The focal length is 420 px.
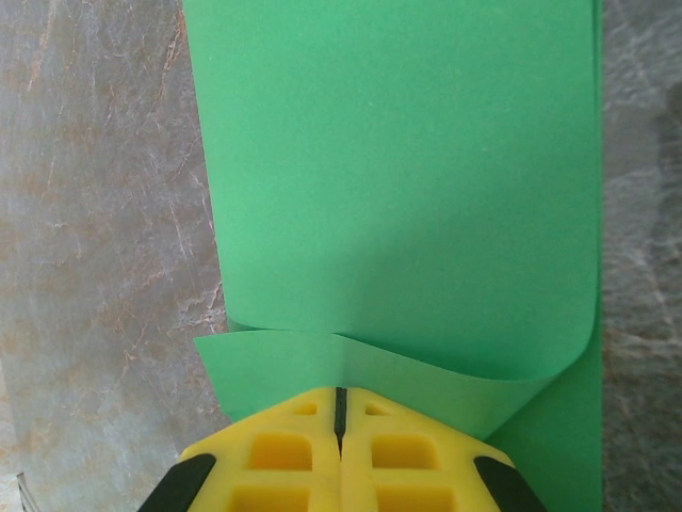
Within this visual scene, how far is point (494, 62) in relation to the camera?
6.2 cm

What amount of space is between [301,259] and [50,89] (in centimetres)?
19.8

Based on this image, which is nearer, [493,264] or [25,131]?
[493,264]

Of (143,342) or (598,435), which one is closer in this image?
(598,435)

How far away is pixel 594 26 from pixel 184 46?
10.7 centimetres

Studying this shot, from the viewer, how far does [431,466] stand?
0.069 metres

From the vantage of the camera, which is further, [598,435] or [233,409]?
[233,409]

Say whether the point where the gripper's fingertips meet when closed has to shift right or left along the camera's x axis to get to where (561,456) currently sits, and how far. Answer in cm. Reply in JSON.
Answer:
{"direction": "right", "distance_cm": 3.4}

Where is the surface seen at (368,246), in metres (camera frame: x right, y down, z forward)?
(0.005, -0.001, 0.084)

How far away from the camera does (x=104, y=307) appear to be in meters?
0.203

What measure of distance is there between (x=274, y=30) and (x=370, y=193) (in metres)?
0.043

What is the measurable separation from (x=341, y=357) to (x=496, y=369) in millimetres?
35

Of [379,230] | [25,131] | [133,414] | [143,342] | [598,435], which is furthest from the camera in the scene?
[25,131]

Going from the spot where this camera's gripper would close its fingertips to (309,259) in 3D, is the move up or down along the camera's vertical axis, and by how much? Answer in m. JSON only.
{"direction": "up", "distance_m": 0.034}

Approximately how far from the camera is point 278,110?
0.094 m

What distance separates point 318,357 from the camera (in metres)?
0.098

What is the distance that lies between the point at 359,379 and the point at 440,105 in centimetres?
5.8

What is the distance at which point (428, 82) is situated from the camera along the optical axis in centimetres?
6.9

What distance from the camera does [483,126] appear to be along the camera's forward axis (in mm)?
65

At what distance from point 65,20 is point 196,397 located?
0.563 ft

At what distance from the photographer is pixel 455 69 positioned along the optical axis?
0.066 metres

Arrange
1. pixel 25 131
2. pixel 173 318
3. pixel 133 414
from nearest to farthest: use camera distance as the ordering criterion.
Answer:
1. pixel 173 318
2. pixel 133 414
3. pixel 25 131

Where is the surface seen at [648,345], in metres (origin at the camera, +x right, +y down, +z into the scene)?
(0.040, 0.012, 0.055)

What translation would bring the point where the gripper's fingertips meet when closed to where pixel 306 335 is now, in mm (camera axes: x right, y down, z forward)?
(-10, -15, 7)

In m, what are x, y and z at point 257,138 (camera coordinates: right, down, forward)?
(-0.021, -0.027, 0.100)

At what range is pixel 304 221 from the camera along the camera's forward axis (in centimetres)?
9.4

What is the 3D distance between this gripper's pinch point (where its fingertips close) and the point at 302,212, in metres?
0.045
